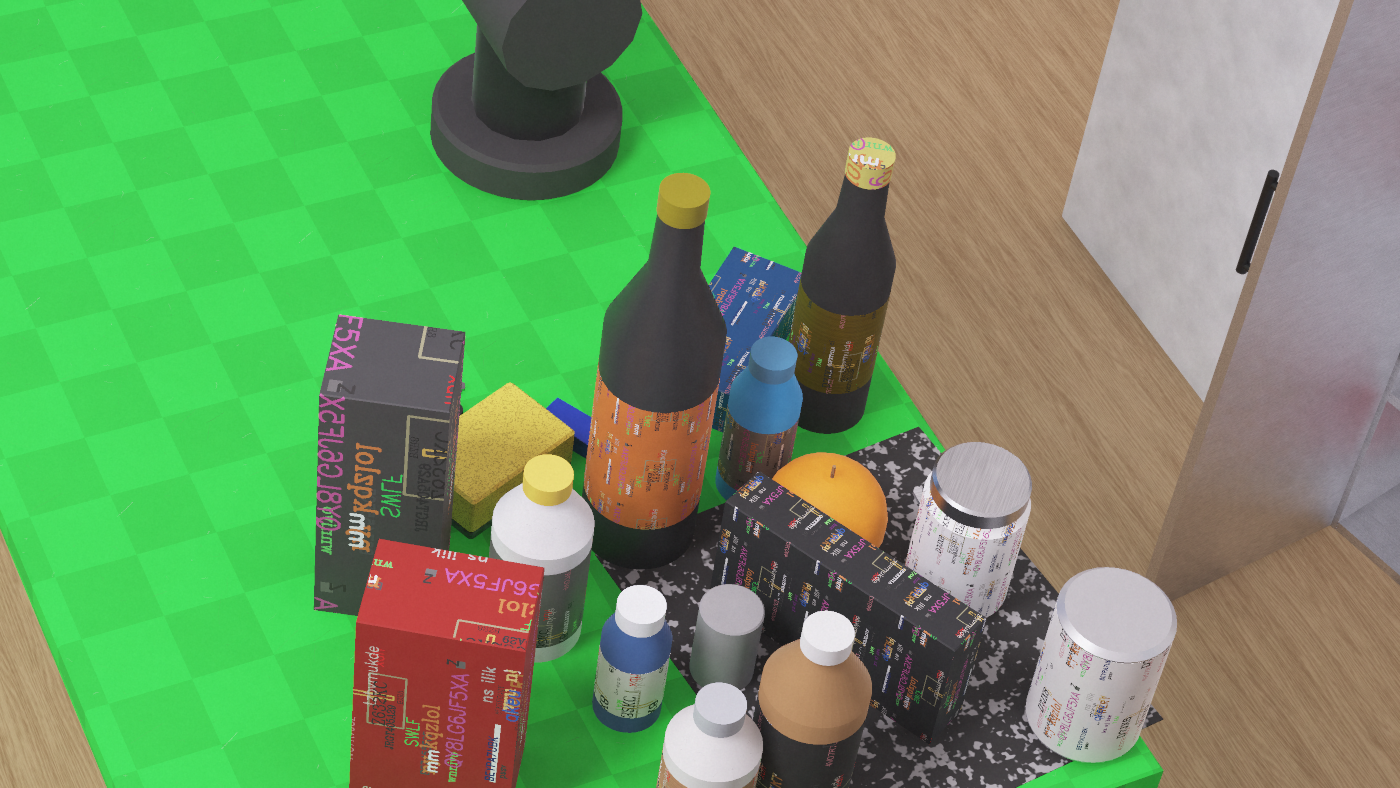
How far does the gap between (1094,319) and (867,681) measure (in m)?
1.741

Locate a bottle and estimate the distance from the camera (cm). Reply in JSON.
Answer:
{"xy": [550, 542], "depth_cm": 182.4}

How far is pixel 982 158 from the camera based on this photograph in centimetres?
362.1

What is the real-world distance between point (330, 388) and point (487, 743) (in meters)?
0.226

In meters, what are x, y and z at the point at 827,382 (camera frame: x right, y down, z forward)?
(0.085, -0.008, 2.023)

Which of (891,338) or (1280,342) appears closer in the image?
(1280,342)

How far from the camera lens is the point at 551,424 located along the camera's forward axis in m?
1.988

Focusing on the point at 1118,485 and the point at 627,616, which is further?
the point at 1118,485

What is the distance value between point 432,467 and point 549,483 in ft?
0.231

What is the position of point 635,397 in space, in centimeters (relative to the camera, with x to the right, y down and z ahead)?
(-3.9, 0.2, 184.5)

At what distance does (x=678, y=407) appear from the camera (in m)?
1.850

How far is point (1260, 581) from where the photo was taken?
10.529 ft

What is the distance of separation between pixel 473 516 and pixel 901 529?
28.6 cm

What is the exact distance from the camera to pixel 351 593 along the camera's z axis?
1893 millimetres

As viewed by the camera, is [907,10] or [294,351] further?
[907,10]

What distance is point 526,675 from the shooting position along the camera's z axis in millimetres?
1738

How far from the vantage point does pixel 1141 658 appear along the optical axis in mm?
1815

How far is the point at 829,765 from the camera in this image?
177.8cm
